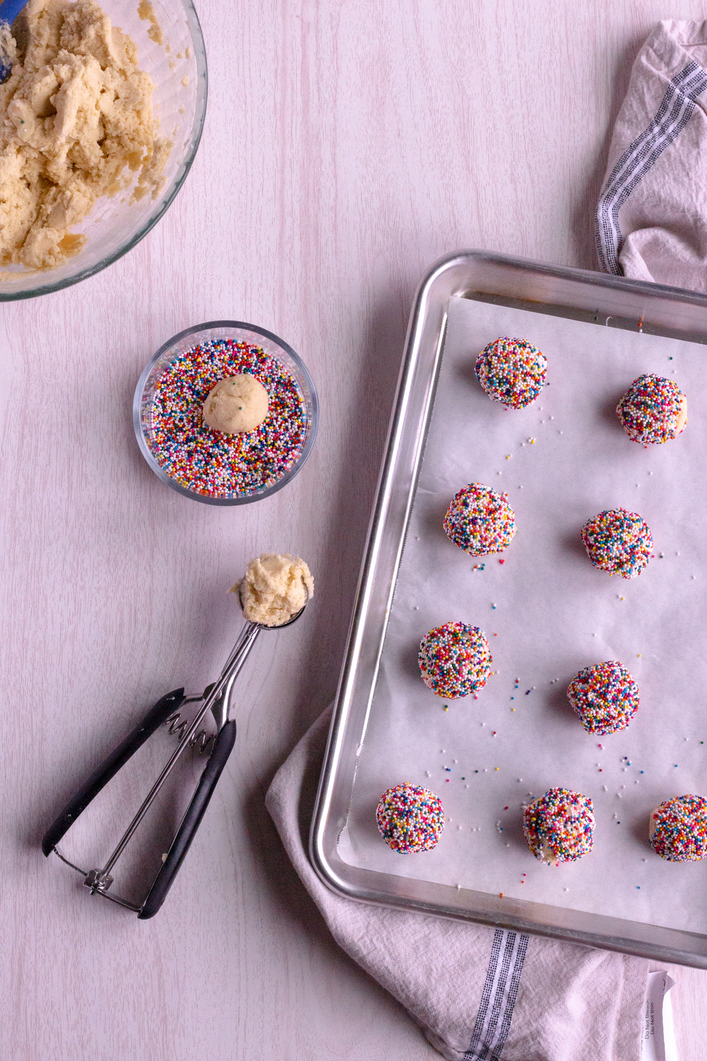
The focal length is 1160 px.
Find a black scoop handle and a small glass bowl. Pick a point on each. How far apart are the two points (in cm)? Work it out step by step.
Black scoop handle: at (189, 821), depth ≈ 59.3 cm
Small glass bowl: at (184, 348), depth ≈ 62.4 cm
Offset in the image plane ≈ 24.6 cm
Depth offset = 62.4 − 59.3 = 3.1 cm
Total distance = √(offset in the image plane² + depth offset²) = √(24.6² + 3.1²) = 24.8 cm
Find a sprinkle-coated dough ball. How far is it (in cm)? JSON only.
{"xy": [455, 660], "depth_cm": 60.3}
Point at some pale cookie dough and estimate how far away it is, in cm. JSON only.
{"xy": [274, 588], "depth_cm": 58.6}
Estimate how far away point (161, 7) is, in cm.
58.8
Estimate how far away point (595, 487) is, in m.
0.631
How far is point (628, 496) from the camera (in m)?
0.632
